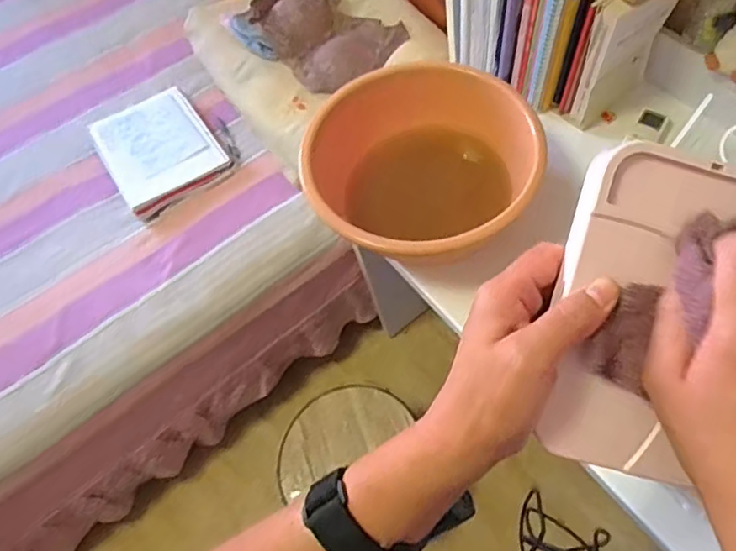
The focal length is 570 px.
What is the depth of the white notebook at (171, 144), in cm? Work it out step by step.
Endpoints: (109, 176), (205, 121)
Actual span ~ 24.2 cm
Span in the image = sqrt((205 - 109)**2 + (176 - 121)**2) = 111 px
Depth = focal length * actual span / span in the image = 570 * 24.2 / 111 = 124.3 cm
